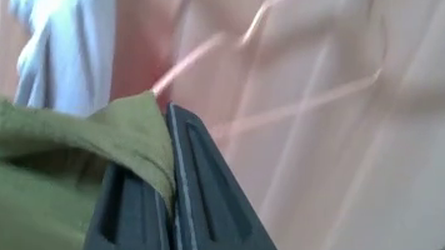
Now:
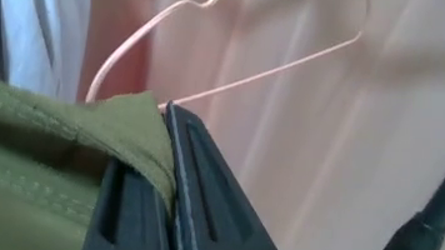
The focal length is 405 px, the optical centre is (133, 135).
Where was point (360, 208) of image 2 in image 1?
[385, 244]
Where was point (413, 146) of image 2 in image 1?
[437, 181]
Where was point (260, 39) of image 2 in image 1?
[279, 75]
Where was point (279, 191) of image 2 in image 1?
[301, 227]
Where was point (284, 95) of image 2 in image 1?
[304, 130]
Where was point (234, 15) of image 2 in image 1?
[252, 53]
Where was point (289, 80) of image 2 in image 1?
[309, 115]
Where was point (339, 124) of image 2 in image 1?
[360, 159]
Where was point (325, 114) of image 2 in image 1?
[346, 149]
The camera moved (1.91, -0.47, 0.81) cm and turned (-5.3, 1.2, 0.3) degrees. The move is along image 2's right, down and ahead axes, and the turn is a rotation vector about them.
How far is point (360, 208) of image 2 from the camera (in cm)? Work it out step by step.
In image 1: (385, 244)
Lens distortion: small
With the camera's turn undone = (385, 244) rotated by (5.3, -1.2, -0.3) degrees = (369, 202)
Parallax in x = 369 - 360 = 9 px, too small to triangulate
Depth by eye ≈ 59.3 cm
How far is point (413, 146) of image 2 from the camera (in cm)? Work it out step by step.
In image 1: (437, 181)
Lens distortion: small
With the camera's turn undone = (437, 181) rotated by (5.3, -1.2, -0.3) degrees = (422, 141)
Parallax in x = 422 - 413 = 9 px, too small to triangulate
Depth by eye ≈ 52.9 cm
